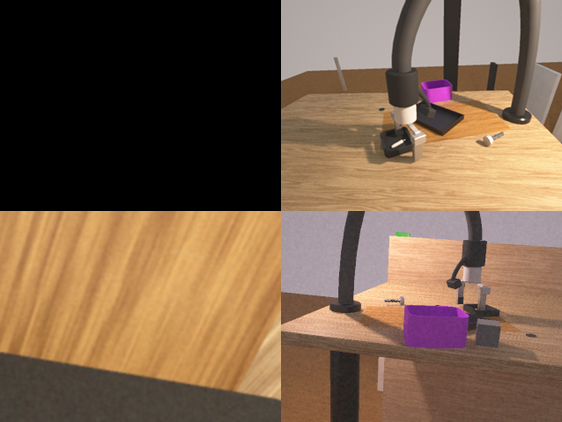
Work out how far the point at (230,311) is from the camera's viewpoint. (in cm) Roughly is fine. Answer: 9 cm.
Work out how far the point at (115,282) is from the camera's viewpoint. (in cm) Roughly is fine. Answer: 9 cm.
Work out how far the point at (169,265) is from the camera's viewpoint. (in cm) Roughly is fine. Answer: 8 cm.
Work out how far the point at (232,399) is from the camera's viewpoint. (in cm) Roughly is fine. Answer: 9 cm.
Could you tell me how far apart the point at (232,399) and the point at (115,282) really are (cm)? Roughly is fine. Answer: 3 cm.
